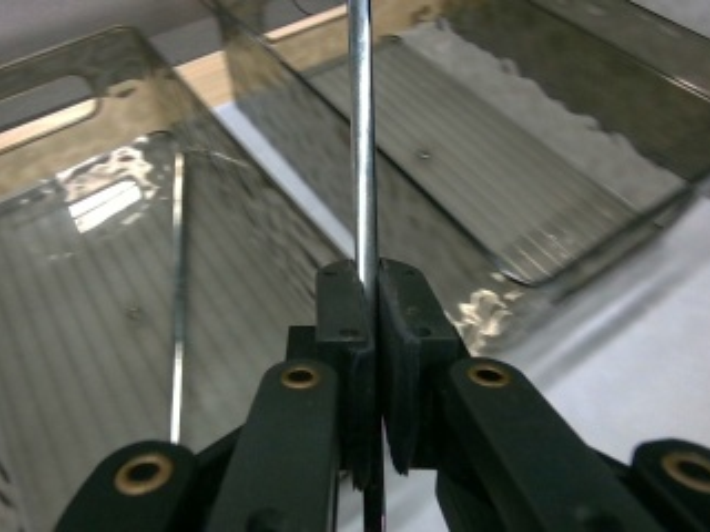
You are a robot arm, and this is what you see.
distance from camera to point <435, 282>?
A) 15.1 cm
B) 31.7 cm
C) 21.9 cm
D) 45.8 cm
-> C
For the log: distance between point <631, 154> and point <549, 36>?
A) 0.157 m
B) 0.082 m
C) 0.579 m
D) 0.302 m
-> B
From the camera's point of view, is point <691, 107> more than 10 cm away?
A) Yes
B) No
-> A
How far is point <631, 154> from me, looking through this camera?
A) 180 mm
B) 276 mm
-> B
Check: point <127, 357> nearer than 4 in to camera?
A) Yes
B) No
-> B
